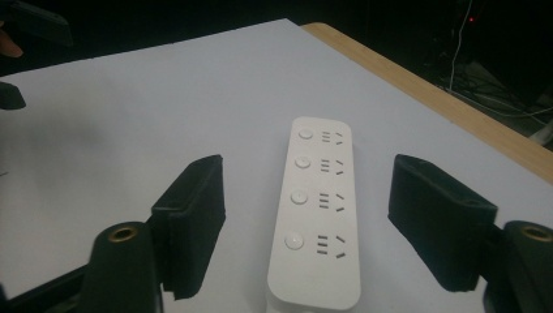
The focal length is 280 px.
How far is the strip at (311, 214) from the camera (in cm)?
24.0
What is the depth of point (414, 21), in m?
1.739
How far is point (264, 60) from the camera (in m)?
0.486
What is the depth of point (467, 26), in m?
1.649
